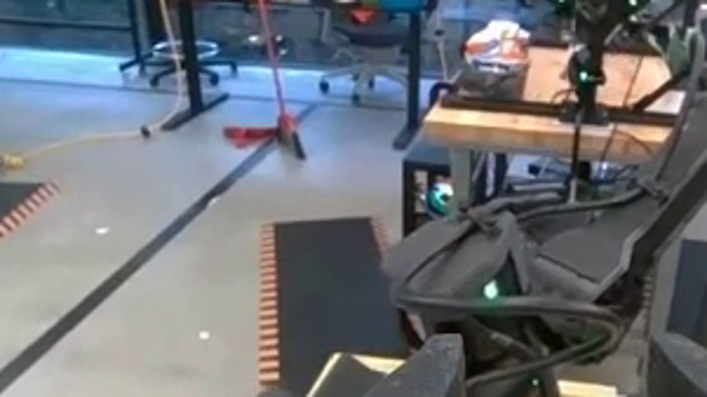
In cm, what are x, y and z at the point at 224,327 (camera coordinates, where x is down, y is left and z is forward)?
(46.7, 44.9, 283.0)

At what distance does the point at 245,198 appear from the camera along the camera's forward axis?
4.026 m

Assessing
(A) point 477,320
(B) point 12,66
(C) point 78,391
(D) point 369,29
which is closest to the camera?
(A) point 477,320

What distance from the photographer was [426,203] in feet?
9.686

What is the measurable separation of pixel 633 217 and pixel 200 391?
2.147 m

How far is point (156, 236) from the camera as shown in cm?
361.7

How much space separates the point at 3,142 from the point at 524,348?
16.230 feet

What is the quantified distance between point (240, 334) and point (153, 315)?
1.219 feet

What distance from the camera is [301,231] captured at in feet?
11.847

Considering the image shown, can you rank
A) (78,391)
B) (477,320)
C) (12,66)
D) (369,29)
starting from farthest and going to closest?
(12,66)
(369,29)
(78,391)
(477,320)

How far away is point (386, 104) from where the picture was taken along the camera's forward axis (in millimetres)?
5472

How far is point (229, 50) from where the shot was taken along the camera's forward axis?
565.0 centimetres

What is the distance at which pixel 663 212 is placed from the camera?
51.9 cm

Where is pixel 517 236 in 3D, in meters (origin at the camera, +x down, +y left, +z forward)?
(0.023, -0.100, 0.454)

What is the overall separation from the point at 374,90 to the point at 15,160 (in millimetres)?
2236

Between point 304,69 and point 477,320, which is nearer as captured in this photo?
point 477,320

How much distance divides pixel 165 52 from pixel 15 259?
2703mm

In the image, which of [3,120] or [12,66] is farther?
[12,66]

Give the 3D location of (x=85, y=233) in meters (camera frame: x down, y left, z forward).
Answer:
(0.165, 1.180, 3.677)

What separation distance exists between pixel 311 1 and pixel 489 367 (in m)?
4.840

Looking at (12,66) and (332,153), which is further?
(12,66)

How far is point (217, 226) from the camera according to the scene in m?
3.711

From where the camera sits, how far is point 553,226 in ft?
1.700
